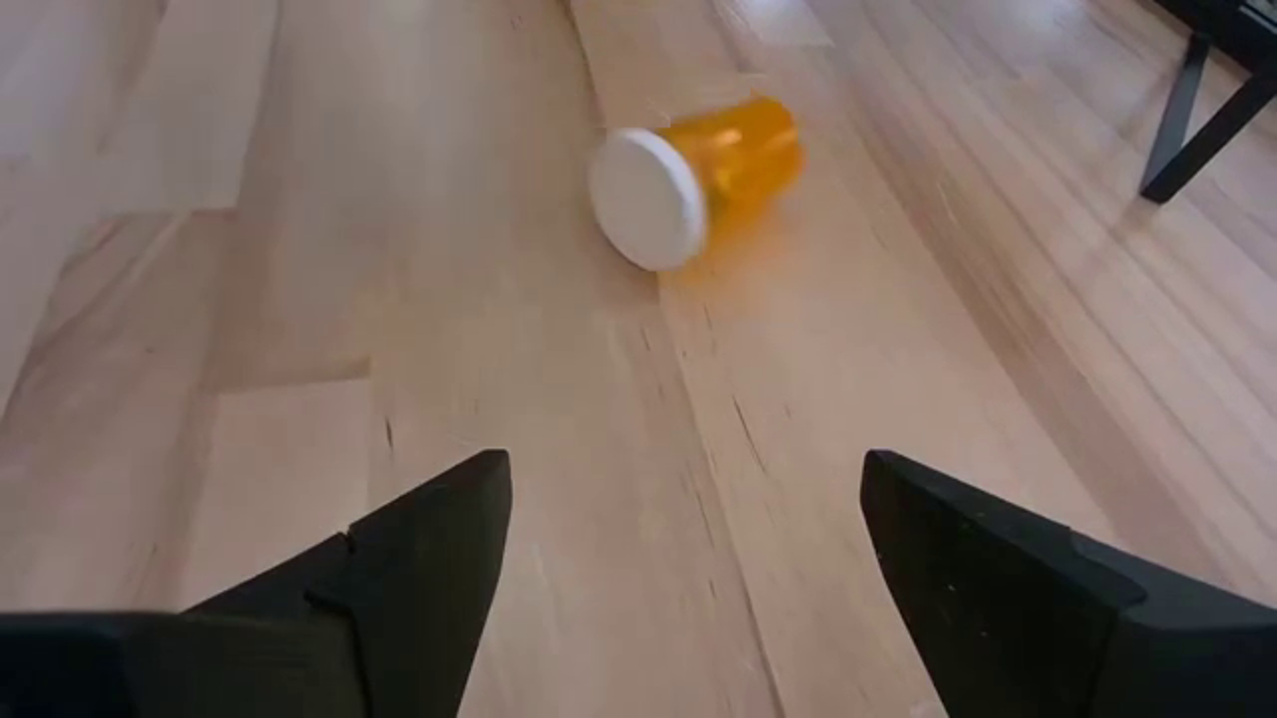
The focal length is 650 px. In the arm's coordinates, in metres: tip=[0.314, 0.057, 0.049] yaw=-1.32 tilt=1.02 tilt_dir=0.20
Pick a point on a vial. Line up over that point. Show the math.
Vial: at (699, 176)
Going straight down, the gripper lands at: (652, 594)
Error right in the image ≈ 0.012 m
Error up in the image ≈ 0.119 m
Image right, in the arm's axes = (cos(yaw), sin(yaw)) = (cos(-1.32), sin(-1.32)) = (0.248, -0.969)
Image up, in the arm's axes = (-sin(yaw), cos(yaw)) = (0.969, 0.248)
Move = error right · image right + error up · image up = 0.012 · (0.248, -0.969) + 0.119 · (0.969, 0.248) = (0.118, 0.018) m
Goal = tip + move = (0.314, 0.057) + (0.118, 0.018) = (0.432, 0.075) m
Length of the move = √(0.118² + 0.018²) = 0.119 m
Lined up before moving (within 0.02 m)? 0.119 ≥ 0.02, so no
